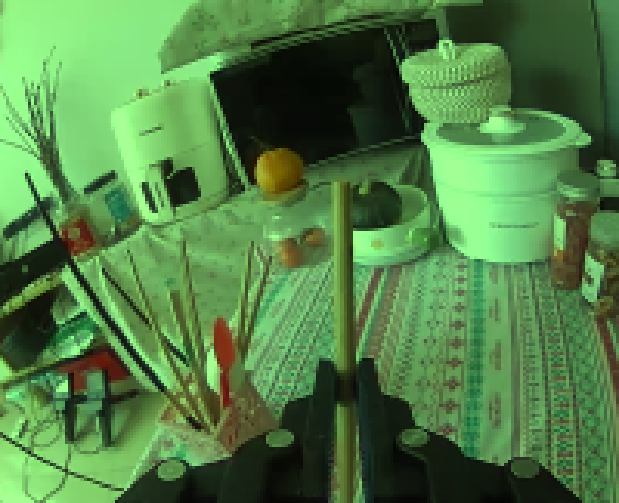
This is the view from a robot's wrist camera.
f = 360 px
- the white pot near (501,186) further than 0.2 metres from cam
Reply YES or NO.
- YES.
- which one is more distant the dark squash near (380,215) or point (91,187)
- Point (91,187).
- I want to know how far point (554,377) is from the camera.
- 0.281 metres.
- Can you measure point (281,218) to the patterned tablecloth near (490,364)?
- 0.386 metres.
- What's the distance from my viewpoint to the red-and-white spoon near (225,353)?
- 0.252 metres.
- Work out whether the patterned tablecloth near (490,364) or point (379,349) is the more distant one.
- Point (379,349).
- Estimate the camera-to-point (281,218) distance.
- 0.579 metres.
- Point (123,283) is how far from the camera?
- 0.760 metres.
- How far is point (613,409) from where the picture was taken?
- 0.216 metres.
